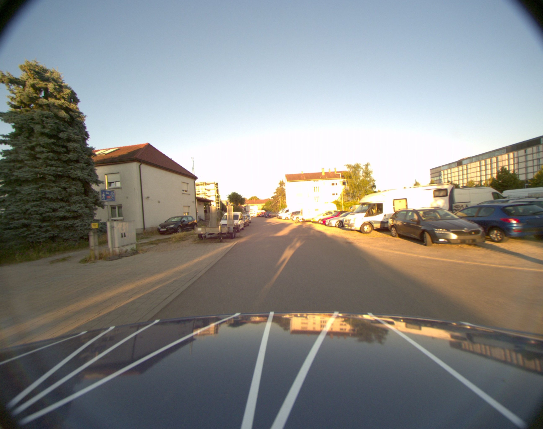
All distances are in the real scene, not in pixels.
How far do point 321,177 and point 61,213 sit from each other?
50391 mm

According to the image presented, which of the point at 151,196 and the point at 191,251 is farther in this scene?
the point at 151,196

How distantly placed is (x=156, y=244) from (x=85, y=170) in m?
6.27

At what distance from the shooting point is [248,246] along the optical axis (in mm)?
9933

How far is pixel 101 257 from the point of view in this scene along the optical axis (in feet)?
24.8

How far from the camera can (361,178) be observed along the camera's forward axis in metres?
39.1

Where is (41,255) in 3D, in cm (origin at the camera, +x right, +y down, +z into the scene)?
(-1095, 184, 902)

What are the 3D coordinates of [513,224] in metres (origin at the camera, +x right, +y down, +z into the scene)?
(8.32, 0.26, 6.58)

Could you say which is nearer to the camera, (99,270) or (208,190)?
(99,270)

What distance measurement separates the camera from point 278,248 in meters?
8.81

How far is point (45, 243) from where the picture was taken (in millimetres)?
9847

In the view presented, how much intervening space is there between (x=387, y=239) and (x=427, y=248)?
92.5 inches

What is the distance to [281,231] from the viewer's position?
16256 millimetres

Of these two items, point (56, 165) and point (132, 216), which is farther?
point (132, 216)

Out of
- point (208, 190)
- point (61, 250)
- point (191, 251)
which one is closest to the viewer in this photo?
point (191, 251)

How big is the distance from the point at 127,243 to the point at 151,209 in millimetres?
9184

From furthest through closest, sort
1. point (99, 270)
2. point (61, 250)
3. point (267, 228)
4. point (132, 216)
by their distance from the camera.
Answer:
point (267, 228) > point (132, 216) > point (61, 250) > point (99, 270)

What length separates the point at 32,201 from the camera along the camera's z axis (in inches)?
377

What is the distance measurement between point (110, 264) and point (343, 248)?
9255mm

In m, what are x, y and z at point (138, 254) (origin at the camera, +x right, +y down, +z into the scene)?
(-6.17, 1.73, 8.81)

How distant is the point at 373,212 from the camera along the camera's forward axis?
513 inches

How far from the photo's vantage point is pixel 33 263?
26.8ft

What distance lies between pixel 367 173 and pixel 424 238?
40804 millimetres
